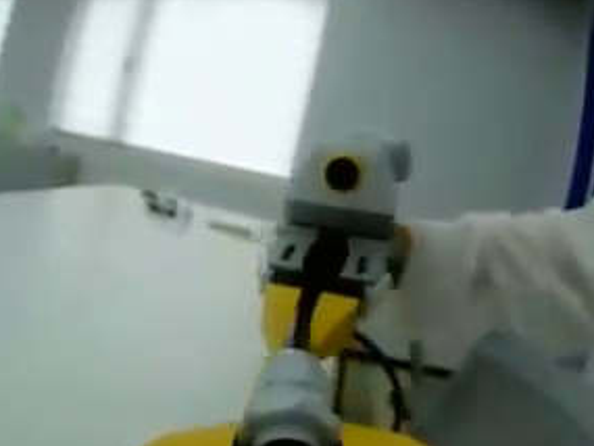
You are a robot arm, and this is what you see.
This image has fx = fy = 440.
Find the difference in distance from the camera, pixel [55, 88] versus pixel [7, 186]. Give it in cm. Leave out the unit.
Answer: 115
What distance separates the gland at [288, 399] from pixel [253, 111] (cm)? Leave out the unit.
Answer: 245
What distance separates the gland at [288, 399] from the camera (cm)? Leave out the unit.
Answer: 9
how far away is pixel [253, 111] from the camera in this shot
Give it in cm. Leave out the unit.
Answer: 243
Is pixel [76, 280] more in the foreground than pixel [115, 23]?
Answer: Yes
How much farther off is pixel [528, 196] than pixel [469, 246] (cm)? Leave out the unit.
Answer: 189
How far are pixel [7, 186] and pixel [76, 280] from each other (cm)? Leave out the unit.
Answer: 93
